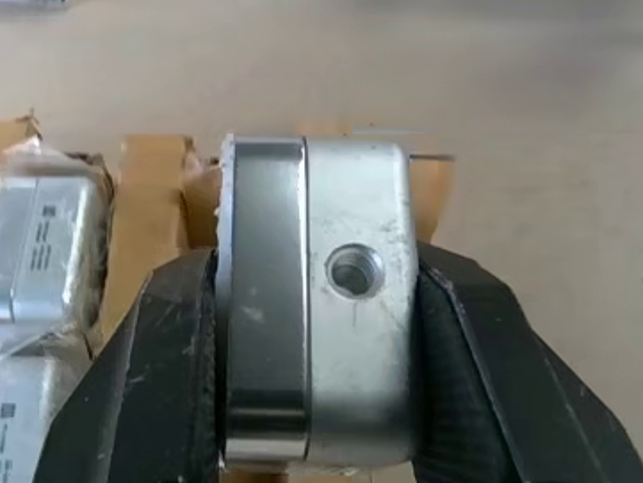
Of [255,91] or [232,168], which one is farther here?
[255,91]

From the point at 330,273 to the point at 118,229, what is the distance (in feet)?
0.344

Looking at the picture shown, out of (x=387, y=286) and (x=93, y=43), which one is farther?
(x=93, y=43)

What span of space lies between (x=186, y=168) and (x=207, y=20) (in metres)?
0.100

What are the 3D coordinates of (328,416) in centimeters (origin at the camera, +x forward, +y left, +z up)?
(7.7, -0.1, -1.9)

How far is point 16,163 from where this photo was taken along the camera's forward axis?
165 millimetres

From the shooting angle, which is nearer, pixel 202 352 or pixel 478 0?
pixel 202 352

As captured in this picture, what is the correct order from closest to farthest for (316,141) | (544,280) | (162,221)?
(316,141) → (162,221) → (544,280)

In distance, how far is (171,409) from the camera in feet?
0.202

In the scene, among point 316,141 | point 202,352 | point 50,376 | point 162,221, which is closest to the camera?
point 202,352

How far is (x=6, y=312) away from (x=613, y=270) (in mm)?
172

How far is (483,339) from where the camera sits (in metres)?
0.072

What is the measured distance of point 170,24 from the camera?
25.9cm

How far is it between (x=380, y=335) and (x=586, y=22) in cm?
23.4

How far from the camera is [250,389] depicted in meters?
0.076

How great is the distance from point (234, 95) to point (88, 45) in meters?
0.060

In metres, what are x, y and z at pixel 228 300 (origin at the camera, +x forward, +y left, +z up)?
(0.080, 0.011, -0.007)

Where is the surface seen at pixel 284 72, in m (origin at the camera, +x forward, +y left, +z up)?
(0.250, 0.014, 0.061)

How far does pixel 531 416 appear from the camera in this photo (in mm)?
65

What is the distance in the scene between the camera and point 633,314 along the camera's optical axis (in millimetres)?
213

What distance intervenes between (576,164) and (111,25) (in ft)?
0.565

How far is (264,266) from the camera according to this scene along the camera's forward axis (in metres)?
0.081

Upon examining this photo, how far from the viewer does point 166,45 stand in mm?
253
